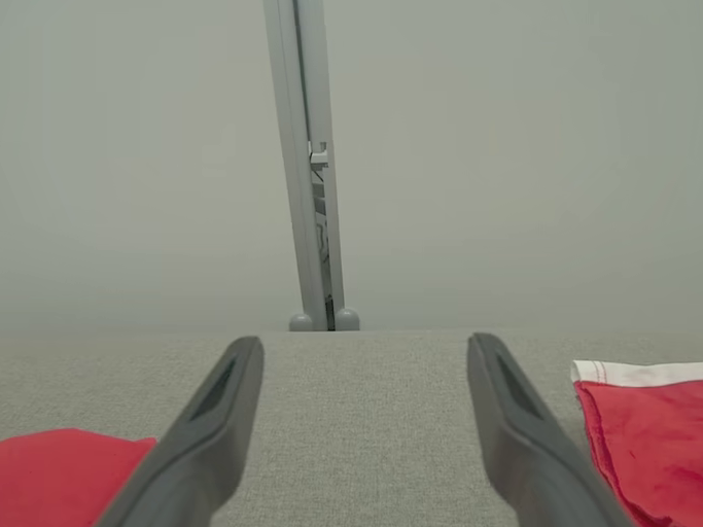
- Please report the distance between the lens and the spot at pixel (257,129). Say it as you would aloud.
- seventy-one centimetres
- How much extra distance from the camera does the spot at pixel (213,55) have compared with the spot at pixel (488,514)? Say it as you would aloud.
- forty-one centimetres
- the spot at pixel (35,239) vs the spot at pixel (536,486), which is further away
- the spot at pixel (35,239)
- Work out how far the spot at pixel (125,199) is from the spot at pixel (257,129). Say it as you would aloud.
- twenty-three centimetres
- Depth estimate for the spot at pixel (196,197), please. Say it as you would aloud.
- seventy-five centimetres
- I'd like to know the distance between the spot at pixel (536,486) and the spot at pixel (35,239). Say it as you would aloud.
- eighty-nine centimetres
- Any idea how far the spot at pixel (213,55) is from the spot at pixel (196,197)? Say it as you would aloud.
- nineteen centimetres
